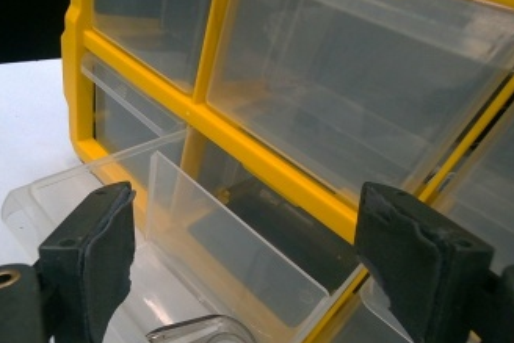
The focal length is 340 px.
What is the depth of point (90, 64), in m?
0.254
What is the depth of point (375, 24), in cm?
12.0
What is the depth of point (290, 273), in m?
0.146
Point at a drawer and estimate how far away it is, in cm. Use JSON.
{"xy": [358, 75], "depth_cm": 13.1}
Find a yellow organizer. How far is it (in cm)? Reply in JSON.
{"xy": [220, 64], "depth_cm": 17.7}
